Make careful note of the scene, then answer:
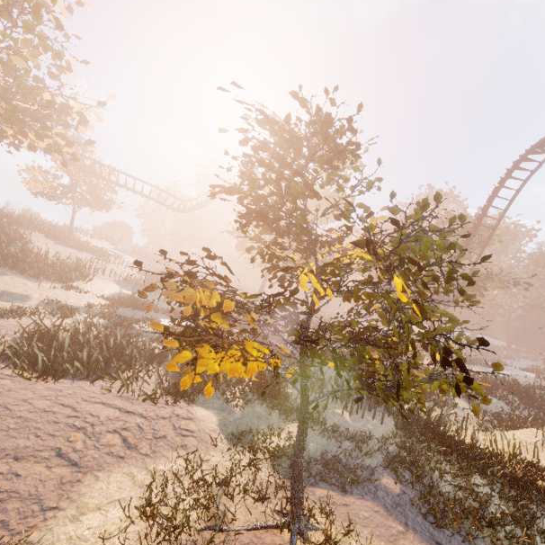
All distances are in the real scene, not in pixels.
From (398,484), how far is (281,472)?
3083 mm

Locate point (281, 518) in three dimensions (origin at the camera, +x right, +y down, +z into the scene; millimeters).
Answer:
(153, 4536, 5243)

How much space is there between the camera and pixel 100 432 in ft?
21.7

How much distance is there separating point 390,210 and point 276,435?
7.21 m

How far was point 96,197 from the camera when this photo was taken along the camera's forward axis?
30930mm

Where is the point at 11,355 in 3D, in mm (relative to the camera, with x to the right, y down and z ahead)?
(-7546, 2398, 8121)

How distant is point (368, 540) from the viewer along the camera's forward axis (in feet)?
17.6

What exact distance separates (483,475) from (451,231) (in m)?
9.25

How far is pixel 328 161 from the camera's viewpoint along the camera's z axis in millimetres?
4727

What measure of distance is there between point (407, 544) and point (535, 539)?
10.2 ft

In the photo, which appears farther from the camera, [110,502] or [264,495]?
[264,495]

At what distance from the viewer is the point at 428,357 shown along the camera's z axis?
39.2 m

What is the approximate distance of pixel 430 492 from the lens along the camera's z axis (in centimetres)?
695

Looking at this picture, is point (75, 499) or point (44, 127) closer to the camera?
point (75, 499)

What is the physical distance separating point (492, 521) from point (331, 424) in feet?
15.4

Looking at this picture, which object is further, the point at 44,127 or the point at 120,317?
the point at 120,317

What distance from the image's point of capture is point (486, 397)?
381 centimetres

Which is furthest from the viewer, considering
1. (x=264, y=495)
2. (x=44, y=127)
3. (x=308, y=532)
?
(x=44, y=127)

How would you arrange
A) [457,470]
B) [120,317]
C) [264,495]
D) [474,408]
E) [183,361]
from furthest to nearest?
1. [120,317]
2. [457,470]
3. [264,495]
4. [474,408]
5. [183,361]

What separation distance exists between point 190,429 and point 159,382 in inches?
85.2

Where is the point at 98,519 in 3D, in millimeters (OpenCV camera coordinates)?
(-2928, 4147, 4715)

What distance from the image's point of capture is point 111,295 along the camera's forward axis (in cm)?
2171

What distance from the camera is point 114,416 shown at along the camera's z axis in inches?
287
